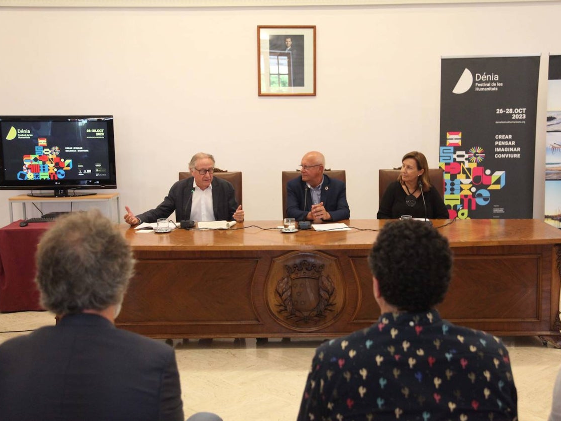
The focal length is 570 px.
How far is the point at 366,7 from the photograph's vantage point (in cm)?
492

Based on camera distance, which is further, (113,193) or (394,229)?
(113,193)

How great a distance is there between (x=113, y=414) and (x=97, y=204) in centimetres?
422

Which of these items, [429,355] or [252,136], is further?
[252,136]

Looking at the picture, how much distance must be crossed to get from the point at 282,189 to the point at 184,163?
128cm

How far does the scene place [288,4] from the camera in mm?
4879

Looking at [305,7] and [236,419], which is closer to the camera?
[236,419]

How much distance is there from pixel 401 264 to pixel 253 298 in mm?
2006

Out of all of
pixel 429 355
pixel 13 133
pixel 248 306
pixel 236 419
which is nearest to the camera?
pixel 429 355

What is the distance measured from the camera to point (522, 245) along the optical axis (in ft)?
10.4

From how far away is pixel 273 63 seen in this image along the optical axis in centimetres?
495

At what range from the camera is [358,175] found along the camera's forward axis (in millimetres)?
5100

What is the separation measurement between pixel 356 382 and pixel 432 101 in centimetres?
419

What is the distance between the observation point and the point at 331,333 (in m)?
3.22

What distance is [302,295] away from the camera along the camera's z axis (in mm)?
3170

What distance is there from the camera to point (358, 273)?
3.17m

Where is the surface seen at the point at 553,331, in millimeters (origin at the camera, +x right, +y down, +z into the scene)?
(1549, 687, 3257)

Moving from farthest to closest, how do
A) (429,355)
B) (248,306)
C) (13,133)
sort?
(13,133) → (248,306) → (429,355)

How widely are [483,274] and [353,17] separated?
271 cm

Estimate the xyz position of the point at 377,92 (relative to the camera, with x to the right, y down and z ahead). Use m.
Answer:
(0.84, -1.03, 5.00)

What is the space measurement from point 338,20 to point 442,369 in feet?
13.8

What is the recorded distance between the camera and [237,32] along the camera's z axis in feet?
16.2

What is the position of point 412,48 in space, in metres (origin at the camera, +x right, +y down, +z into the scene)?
(1.14, -1.40, 4.96)
